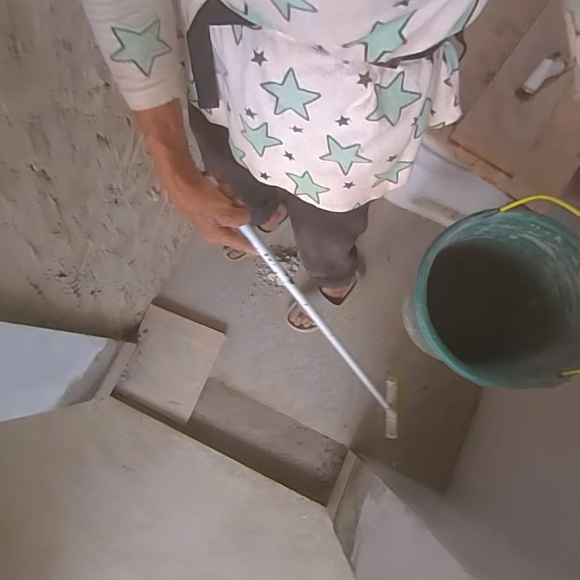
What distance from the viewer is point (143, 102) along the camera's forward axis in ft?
1.241

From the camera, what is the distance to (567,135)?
77.0cm

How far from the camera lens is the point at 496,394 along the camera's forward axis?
3.477 feet

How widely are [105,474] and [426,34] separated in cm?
116.1

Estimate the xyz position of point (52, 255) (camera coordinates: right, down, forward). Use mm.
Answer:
(-395, -58, 605)

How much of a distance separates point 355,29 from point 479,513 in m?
1.145

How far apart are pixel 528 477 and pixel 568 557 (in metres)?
0.170

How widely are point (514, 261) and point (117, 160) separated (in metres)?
0.803

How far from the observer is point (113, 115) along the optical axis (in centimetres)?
58.1

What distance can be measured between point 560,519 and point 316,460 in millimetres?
590

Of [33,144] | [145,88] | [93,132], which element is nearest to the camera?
[145,88]

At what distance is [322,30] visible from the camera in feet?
0.894

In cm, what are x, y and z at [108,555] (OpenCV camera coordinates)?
(-46.8, 68.4, 93.6)

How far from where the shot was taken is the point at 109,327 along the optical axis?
89.1 cm

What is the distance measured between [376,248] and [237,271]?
460 mm

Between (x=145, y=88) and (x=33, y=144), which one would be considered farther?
(x=33, y=144)

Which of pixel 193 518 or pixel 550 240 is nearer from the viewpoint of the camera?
pixel 550 240

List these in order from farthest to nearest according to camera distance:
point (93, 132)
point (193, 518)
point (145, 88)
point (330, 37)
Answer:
point (193, 518)
point (93, 132)
point (145, 88)
point (330, 37)

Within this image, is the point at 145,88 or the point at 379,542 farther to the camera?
the point at 379,542

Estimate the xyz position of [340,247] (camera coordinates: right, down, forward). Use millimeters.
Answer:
(87, -73, 625)

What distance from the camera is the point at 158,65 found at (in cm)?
36.8

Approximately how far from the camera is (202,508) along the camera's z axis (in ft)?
3.221

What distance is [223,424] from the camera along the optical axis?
3.479ft
